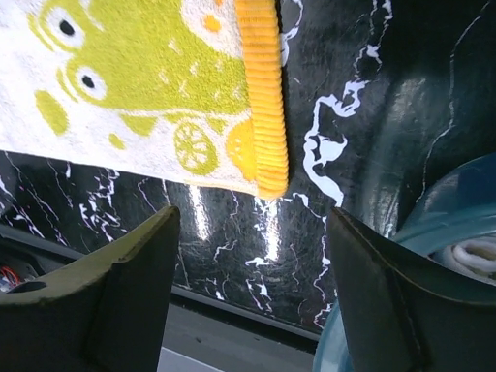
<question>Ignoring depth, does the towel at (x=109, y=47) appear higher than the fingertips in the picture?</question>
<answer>Yes.</answer>
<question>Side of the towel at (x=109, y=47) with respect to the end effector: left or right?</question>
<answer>That's left.</answer>
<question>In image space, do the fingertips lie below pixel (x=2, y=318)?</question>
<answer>No.</answer>
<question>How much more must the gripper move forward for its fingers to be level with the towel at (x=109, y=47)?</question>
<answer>About 0.113 meters, forward only.</answer>
